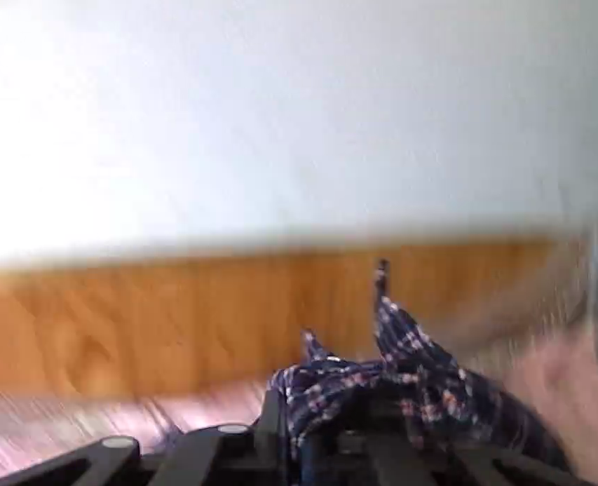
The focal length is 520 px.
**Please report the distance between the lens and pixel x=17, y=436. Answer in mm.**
The camera is 504 mm from pixel x=17, y=436.

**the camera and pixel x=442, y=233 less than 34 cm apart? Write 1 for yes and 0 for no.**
0

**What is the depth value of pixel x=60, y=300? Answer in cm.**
53.1 cm or so.

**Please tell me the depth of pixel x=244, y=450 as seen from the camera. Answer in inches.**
Looks like 3.9 in.

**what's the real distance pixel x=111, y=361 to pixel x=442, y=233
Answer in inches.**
~17.3 in

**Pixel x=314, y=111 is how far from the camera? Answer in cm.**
The camera is 54.3 cm from pixel x=314, y=111.

